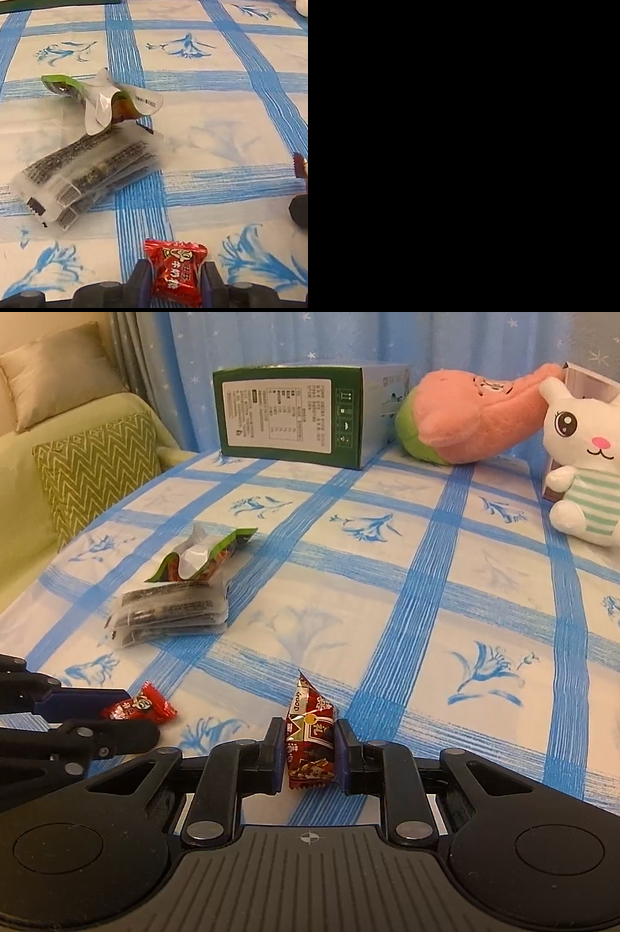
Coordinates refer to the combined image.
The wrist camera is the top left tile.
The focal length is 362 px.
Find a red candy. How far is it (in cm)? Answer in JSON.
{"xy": [176, 275], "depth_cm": 15.1}
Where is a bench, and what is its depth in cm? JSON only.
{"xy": [236, 80], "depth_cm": 29.4}
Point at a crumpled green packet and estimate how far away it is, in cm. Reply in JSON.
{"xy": [103, 99], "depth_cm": 17.6}
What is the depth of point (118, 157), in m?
0.20
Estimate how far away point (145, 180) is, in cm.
21.3
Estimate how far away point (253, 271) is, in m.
0.18
